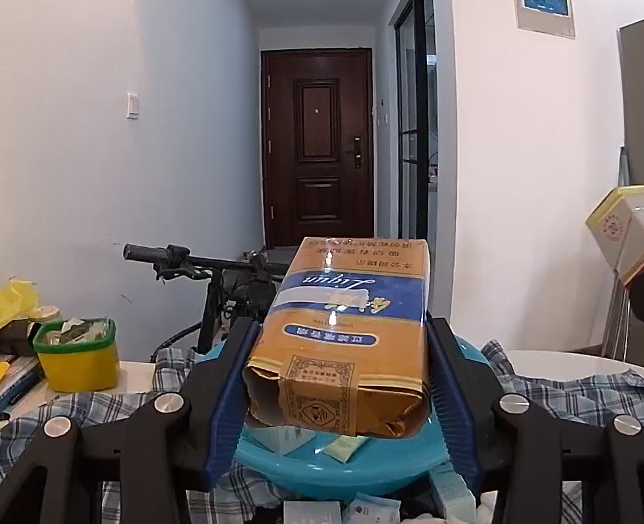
Looking through the camera, the surface at (289,429) is about forty-three centimetres away.
In this image, the depth of the surface at (324,82) is roughly three hundred ninety-nine centimetres.
In this image, the depth of the surface at (428,48) is roughly two hundred twenty-four centimetres.
In camera coordinates, the surface at (276,158) has a depth of four hundred twenty-two centimetres.
The estimated depth of the surface at (237,279) from the camera is one hundred three centimetres.
In camera coordinates, the surface at (396,64) has a depth of three hundred four centimetres.
